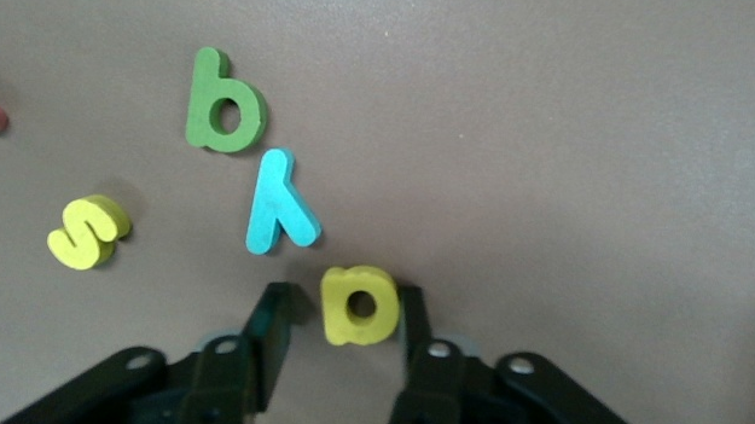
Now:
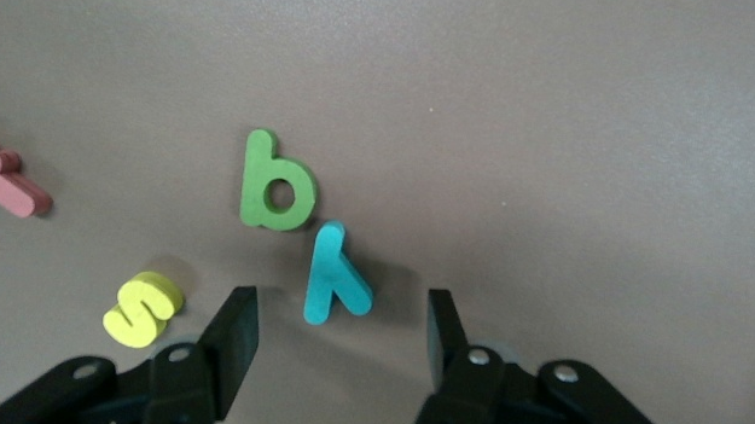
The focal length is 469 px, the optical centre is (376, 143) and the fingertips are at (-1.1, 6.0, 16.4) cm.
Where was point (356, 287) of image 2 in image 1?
[301, 217]
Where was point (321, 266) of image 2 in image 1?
[266, 192]
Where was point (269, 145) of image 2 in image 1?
[217, 63]
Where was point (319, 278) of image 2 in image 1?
[263, 205]
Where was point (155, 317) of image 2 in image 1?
[98, 238]
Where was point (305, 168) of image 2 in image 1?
[253, 89]
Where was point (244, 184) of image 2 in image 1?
[191, 102]
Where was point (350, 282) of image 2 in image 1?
[295, 211]
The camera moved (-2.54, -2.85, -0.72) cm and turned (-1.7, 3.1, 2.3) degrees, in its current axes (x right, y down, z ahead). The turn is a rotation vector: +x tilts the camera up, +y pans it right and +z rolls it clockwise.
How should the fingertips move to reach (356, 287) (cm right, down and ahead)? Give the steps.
Same point in image 1: (301, 217)
Lens distortion: small
With the camera's turn undone = (301, 217) rotated by (1.7, -3.1, -2.3) degrees = (278, 207)
Disparity in y = 207 − 287 = -80 px
Pixels from centre = 207 − 143 = 64 px
Depth = (focal length × move down − pixels from centre × move ahead) ÷ disparity = (469 × (-2.85) − 64 × (-0.72)) ÷ (-80) = (-1336.65 − (-46.08)) ÷ (-80) = -1290.57 ÷ (-80) = 16.1 cm
Right of the camera = (x − centre x) × depth ÷ focal length = (356 − 376) × 16.1 ÷ 469 = -0.7 cm
Down from the camera = (y − centre y) × depth ÷ focal length = (287 − 143) × 16.1 ÷ 469 = 4.9 cm
From the fingertips = (right, down, depth) − fingertips = (-0.7, 4.9, 16.1) − (-1.1, 6.0, 16.4) = (0.4, -1.1, -0.3) cm
Between the fingers? maybe
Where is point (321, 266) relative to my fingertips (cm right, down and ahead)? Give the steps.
Same point in image 1: (266, 192)
Lens distortion: small
With the camera's turn undone = (266, 192) rotated by (1.7, -3.1, -2.3) degrees = (241, 183)
Disparity in y = 183 − 266 = -83 px
Pixels from centre = 183 − 143 = 40 px
Depth = (focal length × move down − pixels from centre × move ahead) ÷ disparity = (469 × (-2.85) − 40 × (-0.72)) ÷ (-83) = (-1336.65 − (-28.8)) ÷ (-83) = -1307.85 ÷ (-83) = 15.8 cm
Right of the camera = (x − centre x) × depth ÷ focal length = (321 − 376) × 15.8 ÷ 469 = -1.9 cm
Down from the camera = (y − centre y) × depth ÷ focal length = (266 − 143) × 15.8 ÷ 469 = 4.1 cm
From the fingertips = (right, down, depth) − fingertips = (-1.9, 4.1, 15.8) − (-1.1, 6.0, 16.4) = (-0.8, -1.9, -0.6) cm
Between the fingers? no
